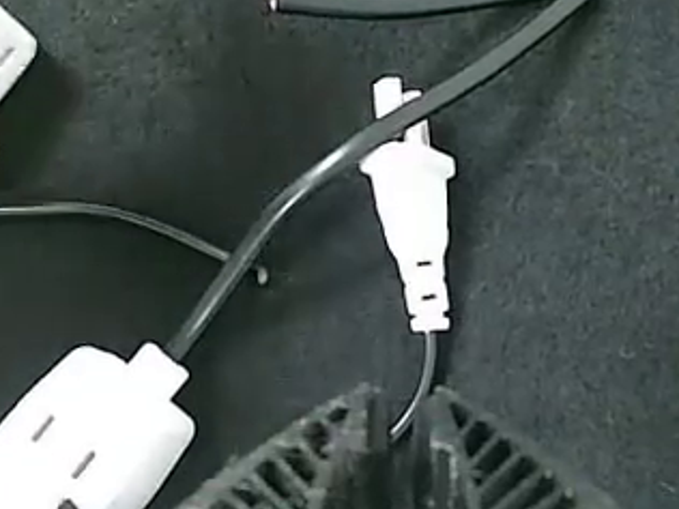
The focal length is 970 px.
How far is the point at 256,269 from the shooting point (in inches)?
8.53

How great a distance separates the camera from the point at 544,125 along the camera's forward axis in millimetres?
212

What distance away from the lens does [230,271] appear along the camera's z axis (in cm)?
21.0

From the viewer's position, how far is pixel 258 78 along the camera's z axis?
23.4 cm

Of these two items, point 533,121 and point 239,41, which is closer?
point 533,121

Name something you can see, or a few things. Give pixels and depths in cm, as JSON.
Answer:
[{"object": "white two-prong plug", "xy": [411, 222], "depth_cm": 20.0}]

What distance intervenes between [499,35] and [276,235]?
0.068m

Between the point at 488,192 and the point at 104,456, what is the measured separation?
0.096 m

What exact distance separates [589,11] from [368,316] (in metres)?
0.085

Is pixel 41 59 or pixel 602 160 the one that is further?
pixel 41 59

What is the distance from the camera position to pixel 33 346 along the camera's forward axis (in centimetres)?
22.9

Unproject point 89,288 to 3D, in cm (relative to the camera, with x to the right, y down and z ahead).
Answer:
(-5.6, 0.8, 23.0)

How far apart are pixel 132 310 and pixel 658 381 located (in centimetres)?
11.6

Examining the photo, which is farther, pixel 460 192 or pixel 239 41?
pixel 239 41

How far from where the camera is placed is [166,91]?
0.240 m

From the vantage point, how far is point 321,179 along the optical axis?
0.201m

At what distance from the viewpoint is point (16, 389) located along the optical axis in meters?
0.228

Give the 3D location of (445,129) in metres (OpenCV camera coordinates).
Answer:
(0.024, -0.028, 0.218)
